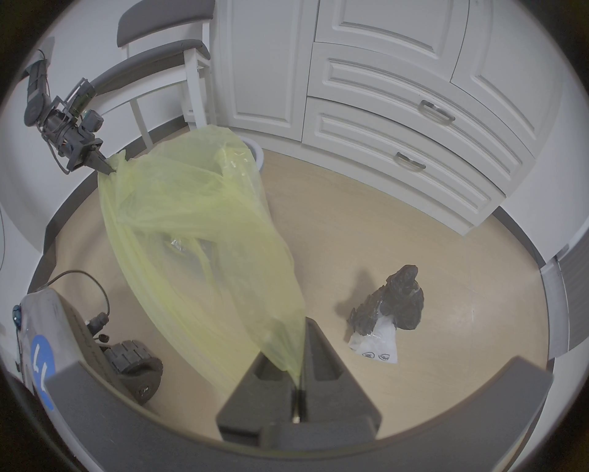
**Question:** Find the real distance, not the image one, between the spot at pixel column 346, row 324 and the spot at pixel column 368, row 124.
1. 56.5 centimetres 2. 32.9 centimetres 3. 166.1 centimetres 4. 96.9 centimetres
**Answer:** 1

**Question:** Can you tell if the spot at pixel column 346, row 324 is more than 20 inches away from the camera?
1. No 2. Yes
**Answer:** 1

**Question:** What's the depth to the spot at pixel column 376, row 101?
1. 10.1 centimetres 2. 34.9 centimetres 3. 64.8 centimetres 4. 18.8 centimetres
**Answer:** 2

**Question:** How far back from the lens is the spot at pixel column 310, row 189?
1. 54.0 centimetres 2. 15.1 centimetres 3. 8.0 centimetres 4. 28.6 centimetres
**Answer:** 1

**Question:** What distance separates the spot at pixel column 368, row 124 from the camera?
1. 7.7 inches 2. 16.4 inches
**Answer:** 2

